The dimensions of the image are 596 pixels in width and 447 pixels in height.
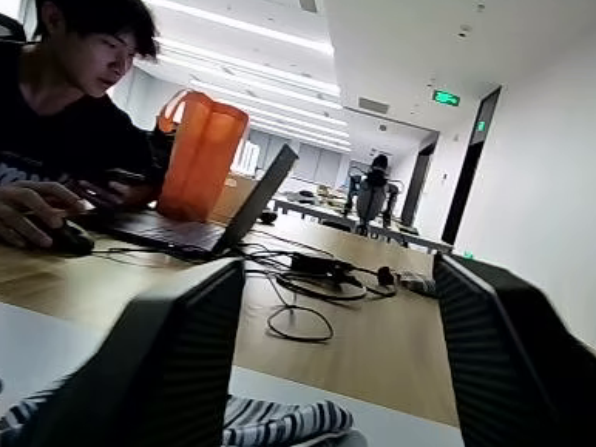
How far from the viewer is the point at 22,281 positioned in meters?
0.451

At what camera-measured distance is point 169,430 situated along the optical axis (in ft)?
0.226

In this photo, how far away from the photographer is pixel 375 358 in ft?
1.519

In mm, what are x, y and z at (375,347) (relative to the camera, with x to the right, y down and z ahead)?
(83, 132, 494)

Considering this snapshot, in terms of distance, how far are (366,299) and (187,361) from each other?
0.631m

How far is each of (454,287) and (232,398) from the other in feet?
0.880

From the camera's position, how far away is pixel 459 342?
0.273 ft

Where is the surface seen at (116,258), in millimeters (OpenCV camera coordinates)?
(-212, 41, 589)

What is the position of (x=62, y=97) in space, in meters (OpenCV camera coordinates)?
(-0.412, -0.224, 0.888)

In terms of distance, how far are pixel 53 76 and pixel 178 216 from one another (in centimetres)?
31.9

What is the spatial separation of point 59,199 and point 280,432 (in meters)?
0.482

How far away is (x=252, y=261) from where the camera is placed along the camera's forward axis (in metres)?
0.762

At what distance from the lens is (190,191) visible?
3.199ft

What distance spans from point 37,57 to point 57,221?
450mm

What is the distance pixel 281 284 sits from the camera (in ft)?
2.155

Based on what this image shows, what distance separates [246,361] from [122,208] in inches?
23.04

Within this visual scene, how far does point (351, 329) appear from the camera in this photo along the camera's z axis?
54.2cm

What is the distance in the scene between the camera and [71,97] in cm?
89.4
